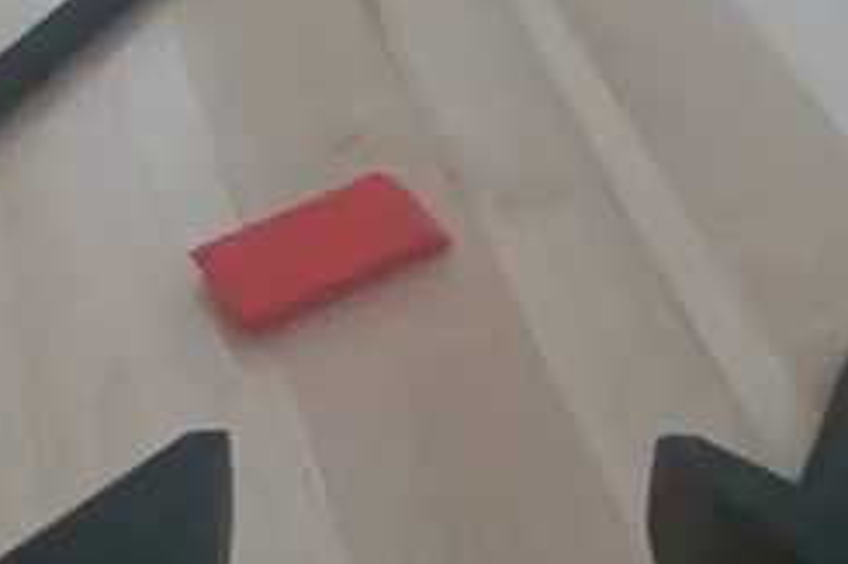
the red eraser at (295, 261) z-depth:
219 mm
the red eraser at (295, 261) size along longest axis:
46 mm
